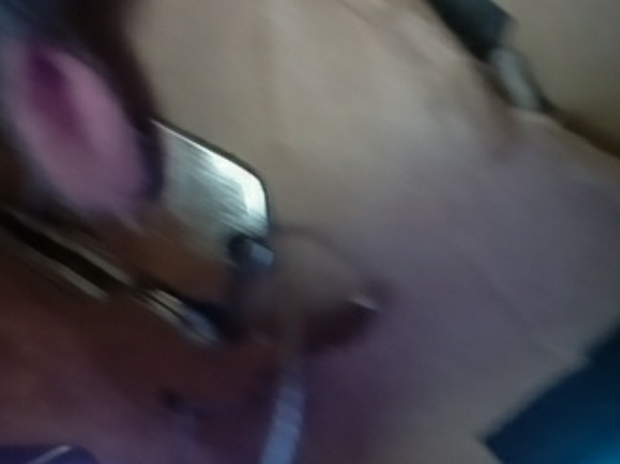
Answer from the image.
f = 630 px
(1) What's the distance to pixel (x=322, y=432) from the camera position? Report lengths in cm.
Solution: 10.5 cm.
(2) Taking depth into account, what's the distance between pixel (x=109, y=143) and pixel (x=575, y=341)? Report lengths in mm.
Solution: 69 mm.
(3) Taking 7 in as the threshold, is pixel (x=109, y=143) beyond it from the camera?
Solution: No.
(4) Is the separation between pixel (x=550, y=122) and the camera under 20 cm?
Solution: Yes.
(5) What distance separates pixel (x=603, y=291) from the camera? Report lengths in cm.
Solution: 7.8 cm.
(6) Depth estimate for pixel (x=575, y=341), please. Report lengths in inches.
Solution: 3.2 in.
